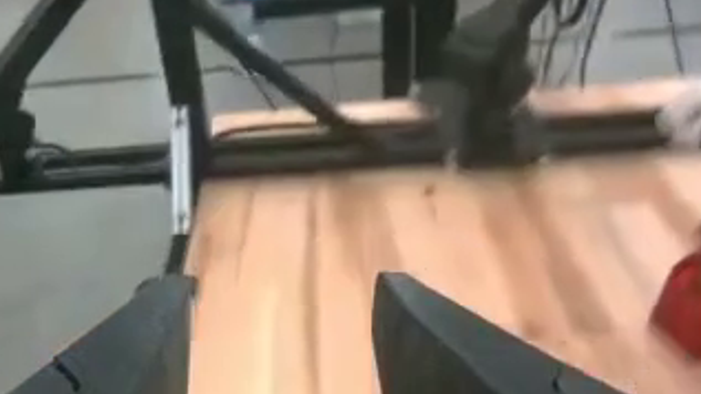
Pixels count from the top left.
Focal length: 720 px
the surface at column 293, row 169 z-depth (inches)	36.1
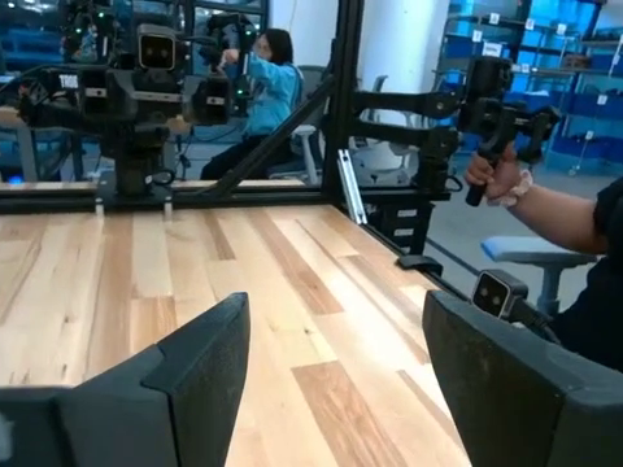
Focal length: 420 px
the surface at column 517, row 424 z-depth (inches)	2.7
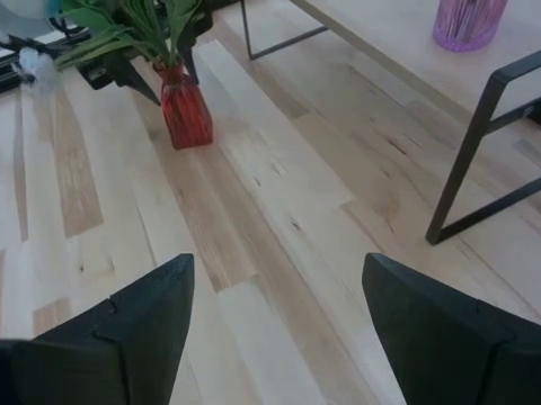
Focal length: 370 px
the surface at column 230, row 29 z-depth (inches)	25.8
